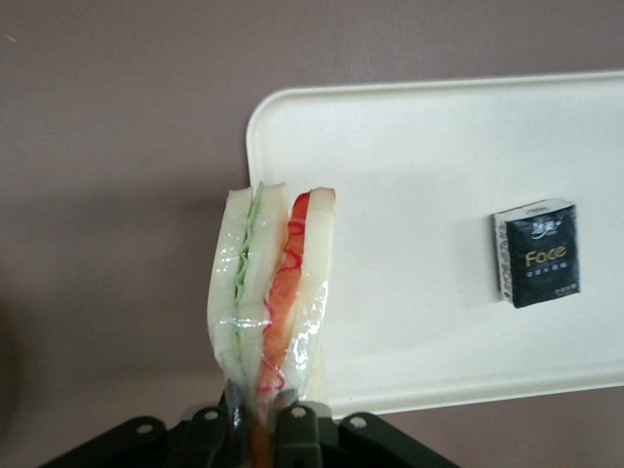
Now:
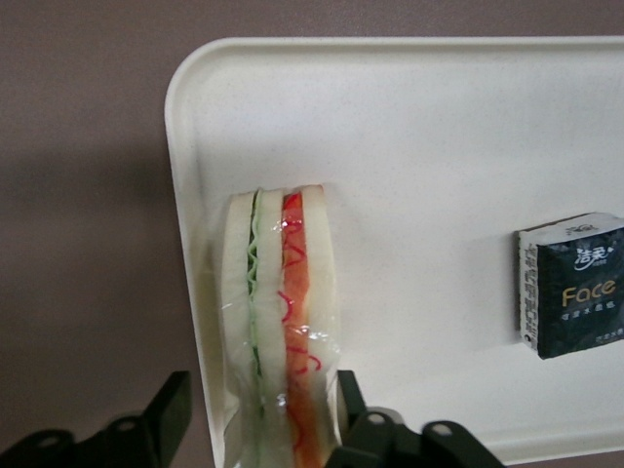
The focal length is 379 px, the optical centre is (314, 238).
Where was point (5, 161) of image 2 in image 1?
[140, 174]
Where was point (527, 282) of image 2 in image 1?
[502, 251]
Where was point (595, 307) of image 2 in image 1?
[552, 267]
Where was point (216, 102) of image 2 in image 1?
[278, 130]
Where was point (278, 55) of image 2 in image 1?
[318, 97]
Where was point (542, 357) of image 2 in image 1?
[516, 307]
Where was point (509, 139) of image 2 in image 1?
[482, 148]
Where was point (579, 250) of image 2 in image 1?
[534, 224]
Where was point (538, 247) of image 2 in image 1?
[506, 223]
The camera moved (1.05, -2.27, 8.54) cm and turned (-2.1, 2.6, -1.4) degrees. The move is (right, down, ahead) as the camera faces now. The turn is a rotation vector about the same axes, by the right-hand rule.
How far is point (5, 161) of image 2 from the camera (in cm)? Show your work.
In image 1: (140, 174)
Lens distortion: small
Corrected for the turn = (140, 174) rotated by (2.1, -2.6, 1.4) degrees = (119, 153)
Shift in x = 119 − 5 = 114 px
Pixels from centre = 119 − 314 = -195 px
Depth = (focal length × move right − pixels from centre × move ahead) / shift = (379 × 1.05 − (-195) × 8.54) / 114 = (397.95 − (-1665.3)) / 114 = 2063.25 / 114 = 18.1 cm
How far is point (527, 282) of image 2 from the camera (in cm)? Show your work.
In image 1: (502, 251)
Lens distortion: small
Corrected for the turn = (502, 251) rotated by (2.1, -2.6, 1.4) degrees = (481, 241)
Shift in x = 481 − 527 = -46 px
Pixels from centre = 481 − 314 = 167 px
Depth = (focal length × move right − pixels from centre × move ahead) / shift = (379 × 1.05 − 167 × 8.54) / (-46) = (397.95 − 1426.18) / (-46) = -1028.23 / (-46) = 22.4 cm
